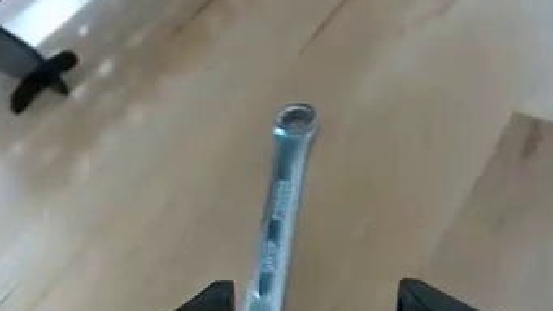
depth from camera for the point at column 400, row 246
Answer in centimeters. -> Around 15.6 centimeters.
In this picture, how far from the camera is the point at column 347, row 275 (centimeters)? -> Around 15.2 centimeters.
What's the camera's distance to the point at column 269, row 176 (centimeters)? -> Around 18.4 centimeters.
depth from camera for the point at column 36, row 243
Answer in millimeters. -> Around 184 millimeters.
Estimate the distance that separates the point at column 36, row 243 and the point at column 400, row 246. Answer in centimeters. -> Around 12.5 centimeters.
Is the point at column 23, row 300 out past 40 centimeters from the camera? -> Nope.
